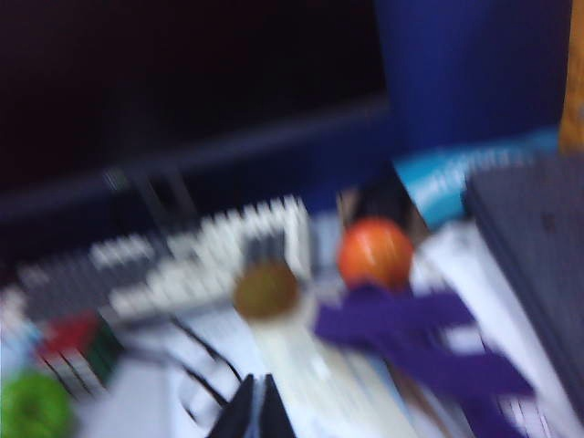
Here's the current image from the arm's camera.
Q: Camera-to-point at (506, 151) range?
A: 51.8 centimeters
Q: Camera-to-purple cloth seen at (420, 342) range?
A: 30.7 centimeters
Q: Camera-to-point at (421, 260) range?
A: 37.3 centimeters
Q: Camera-to-point at (453, 351) range?
A: 28.7 centimeters
Q: Camera-to-point at (224, 178) range?
A: 59.8 centimeters
Q: Camera-to-point at (328, 21) range?
A: 38.6 centimeters
Q: Determine the distance from the point at (82, 339) to the purple cloth seen at (420, 342).
A: 33.2 centimeters
